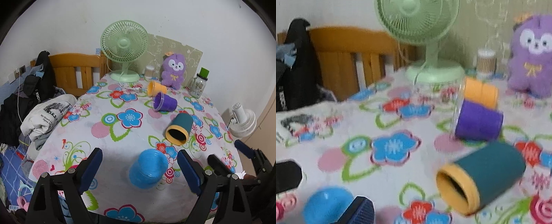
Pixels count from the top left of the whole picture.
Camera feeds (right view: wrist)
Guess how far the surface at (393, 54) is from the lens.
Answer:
~79.5 cm
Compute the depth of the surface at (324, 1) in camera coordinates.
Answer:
~91.4 cm
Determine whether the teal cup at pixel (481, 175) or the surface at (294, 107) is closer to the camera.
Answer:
The teal cup at pixel (481, 175)
